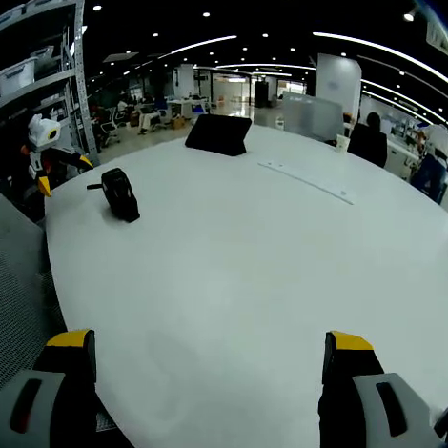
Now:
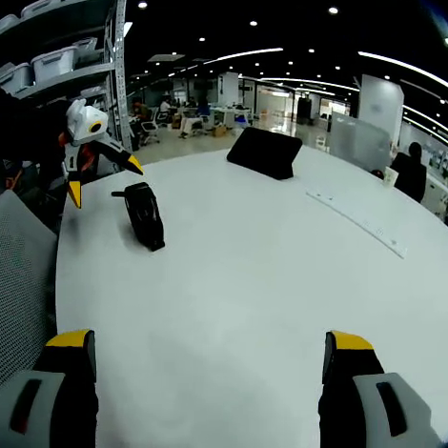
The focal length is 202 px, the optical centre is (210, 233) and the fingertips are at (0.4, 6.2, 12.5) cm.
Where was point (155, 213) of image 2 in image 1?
[129, 191]
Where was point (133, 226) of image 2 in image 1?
[111, 206]
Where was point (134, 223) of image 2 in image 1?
[112, 203]
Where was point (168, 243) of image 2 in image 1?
[142, 215]
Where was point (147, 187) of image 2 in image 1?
[120, 171]
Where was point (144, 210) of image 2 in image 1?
[120, 189]
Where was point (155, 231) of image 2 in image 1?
[130, 206]
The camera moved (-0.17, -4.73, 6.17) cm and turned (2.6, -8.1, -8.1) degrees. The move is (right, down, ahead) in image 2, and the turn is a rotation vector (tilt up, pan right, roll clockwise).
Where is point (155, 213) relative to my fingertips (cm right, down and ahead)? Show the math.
Same point in image 1: (129, 191)
Lens distortion: too large to triangulate
Estimated depth: about 30.9 cm
Right of the camera: about -8.6 cm
Down from the camera: about -3.1 cm
From the fingertips = (right, down, depth) - fingertips = (-8.6, -3.1, 30.9) - (0.4, 6.2, 12.5) = (-9.0, -9.3, 18.4) cm
If I closed now, would that point be between the fingertips? no
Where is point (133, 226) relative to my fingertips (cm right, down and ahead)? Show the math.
Same point in image 1: (111, 206)
Lens distortion: too large to triangulate
Estimated depth: about 32.3 cm
Right of the camera: about -12.8 cm
Down from the camera: about -1.2 cm
From the fingertips = (right, down, depth) - fingertips = (-12.8, -1.2, 32.3) - (0.4, 6.2, 12.5) = (-13.2, -7.4, 19.8) cm
If I closed now, would that point be between the fingertips? no
